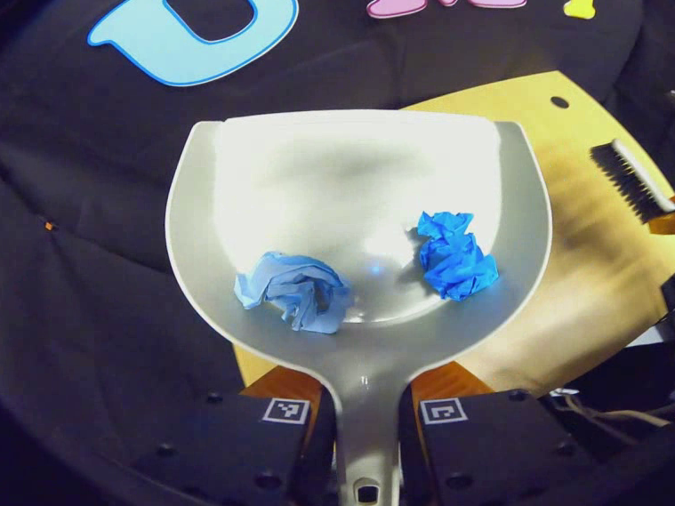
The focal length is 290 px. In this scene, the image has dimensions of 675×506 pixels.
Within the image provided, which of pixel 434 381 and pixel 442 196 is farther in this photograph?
pixel 442 196

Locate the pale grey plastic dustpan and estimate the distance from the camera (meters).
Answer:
(365,177), 0.144 meters

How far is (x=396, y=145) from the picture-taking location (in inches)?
5.46

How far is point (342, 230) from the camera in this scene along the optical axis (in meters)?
0.147

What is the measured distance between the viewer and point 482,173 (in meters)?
0.140

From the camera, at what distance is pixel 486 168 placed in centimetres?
14.0

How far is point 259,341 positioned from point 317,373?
0.029 meters

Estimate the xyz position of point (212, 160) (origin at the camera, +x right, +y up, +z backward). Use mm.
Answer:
(-71, 58, -142)

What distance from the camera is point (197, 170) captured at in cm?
13.3

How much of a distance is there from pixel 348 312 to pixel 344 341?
0.068 feet

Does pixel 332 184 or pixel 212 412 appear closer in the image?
pixel 212 412

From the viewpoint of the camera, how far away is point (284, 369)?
0.113 metres

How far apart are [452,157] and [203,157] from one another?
137 millimetres

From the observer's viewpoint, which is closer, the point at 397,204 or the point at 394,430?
the point at 394,430

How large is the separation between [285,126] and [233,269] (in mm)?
91

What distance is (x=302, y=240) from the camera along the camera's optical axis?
0.148m

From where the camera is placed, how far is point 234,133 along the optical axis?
142 millimetres

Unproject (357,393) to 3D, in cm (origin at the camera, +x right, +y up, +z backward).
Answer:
(0.7, -6.2, -9.8)
